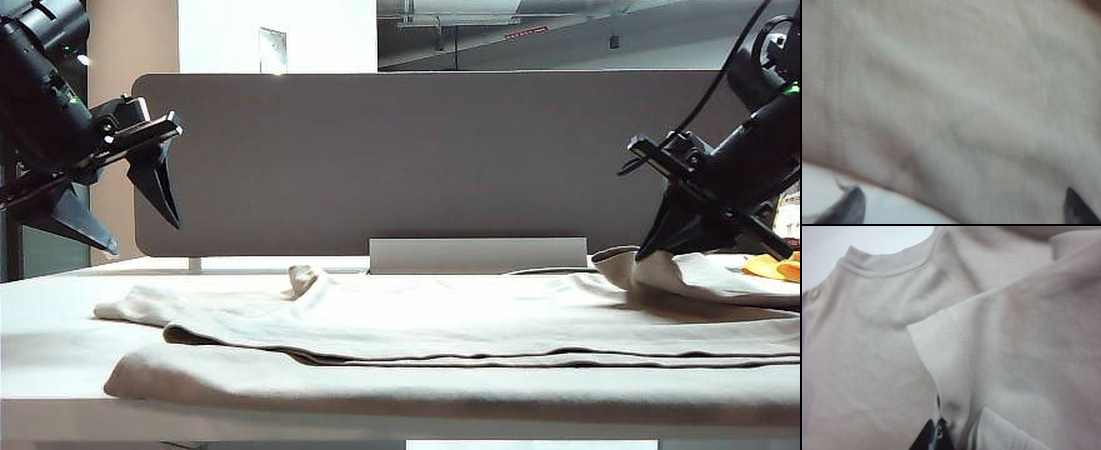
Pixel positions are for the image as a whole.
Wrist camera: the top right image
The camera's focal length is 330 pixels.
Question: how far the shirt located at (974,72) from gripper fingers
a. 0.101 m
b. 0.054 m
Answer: a. 0.101 m

